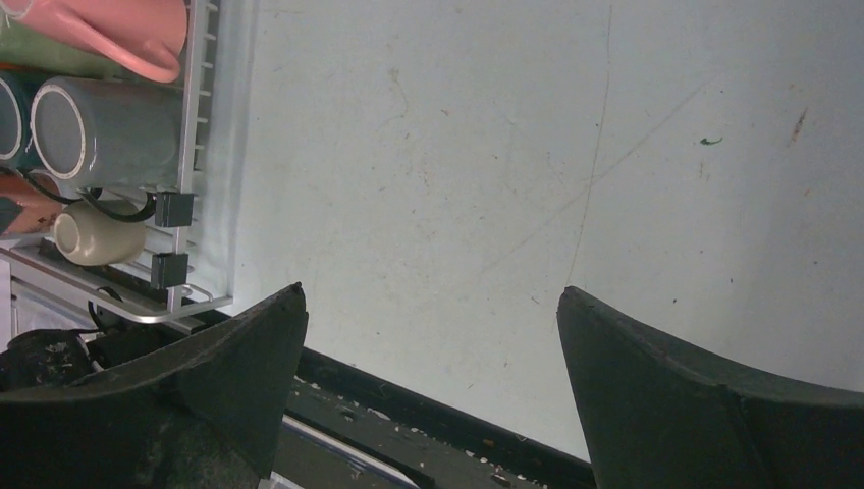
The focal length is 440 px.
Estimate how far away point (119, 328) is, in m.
0.525
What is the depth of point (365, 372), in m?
0.416
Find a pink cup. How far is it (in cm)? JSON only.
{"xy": [127, 30], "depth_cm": 34.6}
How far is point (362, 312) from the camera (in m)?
0.406
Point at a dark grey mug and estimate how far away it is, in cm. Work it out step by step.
Position in the image: (103, 122)
Edge pixels: (100, 187), (110, 82)
Apparent size = √((110 - 100)² + (187 - 82)²) = 105 px
Real size ≈ 8.3 cm
Depth = focal length · real size / apparent size = 440 · 8.3 / 105 = 34.8 cm
